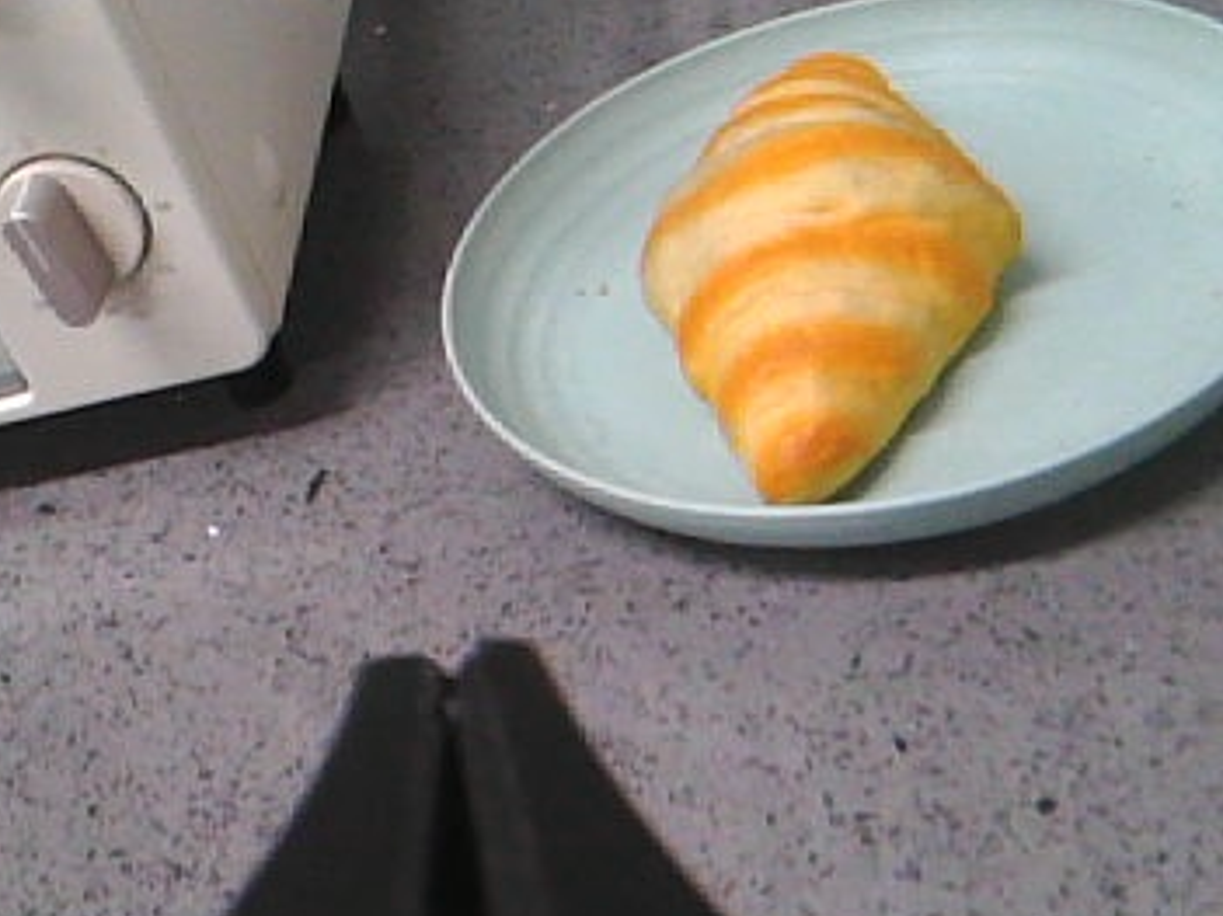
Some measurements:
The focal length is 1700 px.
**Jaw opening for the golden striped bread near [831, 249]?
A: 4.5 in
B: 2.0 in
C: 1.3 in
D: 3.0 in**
D

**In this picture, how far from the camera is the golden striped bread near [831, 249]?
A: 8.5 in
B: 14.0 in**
B

